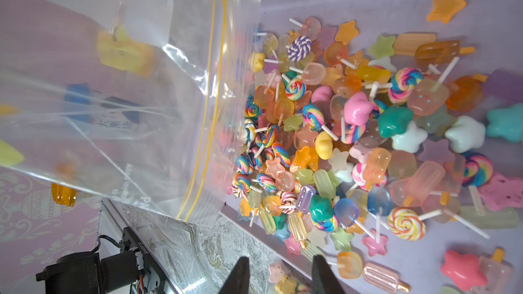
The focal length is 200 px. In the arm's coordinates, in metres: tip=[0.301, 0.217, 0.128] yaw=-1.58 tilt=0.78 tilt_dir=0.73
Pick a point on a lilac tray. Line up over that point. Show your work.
Lilac tray: pixel (504, 23)
Going straight down, the gripper lands at: (339, 224)
Offset right in the picture: about 0.114 m
Offset up in the picture: about 0.140 m
Picture right, in the arm's axes = (cos(yaw), sin(yaw)) = (cos(-1.58), sin(-1.58)) = (-0.009, -1.000)
Picture up, in the arm's axes = (-sin(yaw), cos(yaw)) = (1.000, -0.009)
Move = offset right * picture right + offset up * picture up = 0.114 * (-0.009, -1.000) + 0.140 * (1.000, -0.009) = (0.139, -0.115) m
Target = tip + move = (0.301, 0.217) + (0.139, -0.115) = (0.440, 0.102) m
Length of the move = sqrt(0.139^2 + (-0.115)^2) = 0.180 m
Lined up before moving (within 0.02 m)? 0.180 >= 0.02, so no
